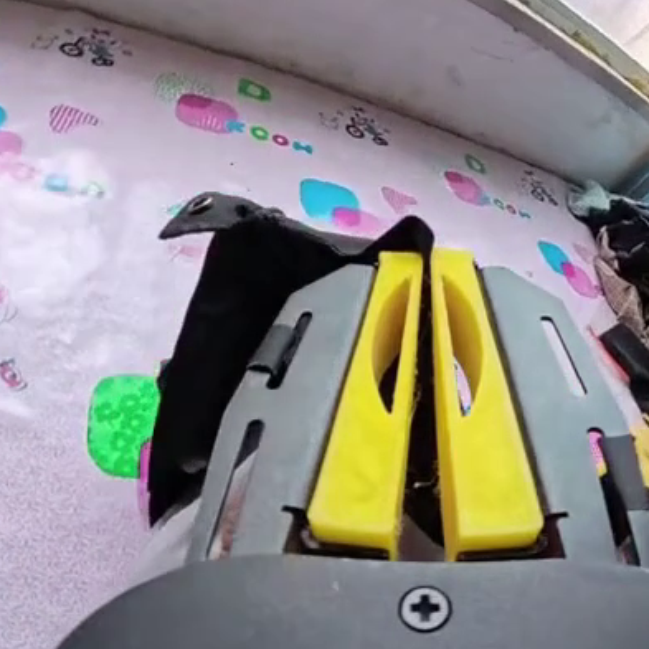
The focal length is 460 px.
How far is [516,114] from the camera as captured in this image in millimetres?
1538

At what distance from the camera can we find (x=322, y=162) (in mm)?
1144

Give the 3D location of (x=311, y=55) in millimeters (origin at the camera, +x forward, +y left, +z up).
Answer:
(1297, 67, 831)

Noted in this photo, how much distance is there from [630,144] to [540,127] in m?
0.546

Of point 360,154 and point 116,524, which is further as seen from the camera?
point 360,154

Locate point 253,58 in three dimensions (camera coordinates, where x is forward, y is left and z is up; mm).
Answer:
(1291, 248, 809)

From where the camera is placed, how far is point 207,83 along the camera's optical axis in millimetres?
1141

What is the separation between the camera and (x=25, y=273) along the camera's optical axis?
0.662 meters

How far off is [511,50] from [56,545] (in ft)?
5.652

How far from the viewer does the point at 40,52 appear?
37.03 inches

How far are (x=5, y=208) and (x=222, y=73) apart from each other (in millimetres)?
765

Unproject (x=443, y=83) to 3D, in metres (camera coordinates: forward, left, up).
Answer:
(1.413, -0.392, 0.826)

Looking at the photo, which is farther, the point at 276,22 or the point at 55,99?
the point at 276,22

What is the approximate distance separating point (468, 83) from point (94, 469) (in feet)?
5.091

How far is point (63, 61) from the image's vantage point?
37.80 inches

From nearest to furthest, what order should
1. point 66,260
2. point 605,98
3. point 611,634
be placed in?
point 611,634 < point 66,260 < point 605,98

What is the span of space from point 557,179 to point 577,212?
0.822 feet

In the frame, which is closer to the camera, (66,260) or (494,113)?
(66,260)

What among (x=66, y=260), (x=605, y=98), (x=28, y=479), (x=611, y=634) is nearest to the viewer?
(x=611, y=634)

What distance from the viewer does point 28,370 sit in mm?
591

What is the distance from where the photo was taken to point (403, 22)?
1.214 metres

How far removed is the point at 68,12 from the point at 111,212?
2.736 ft

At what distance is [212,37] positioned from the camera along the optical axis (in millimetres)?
1217
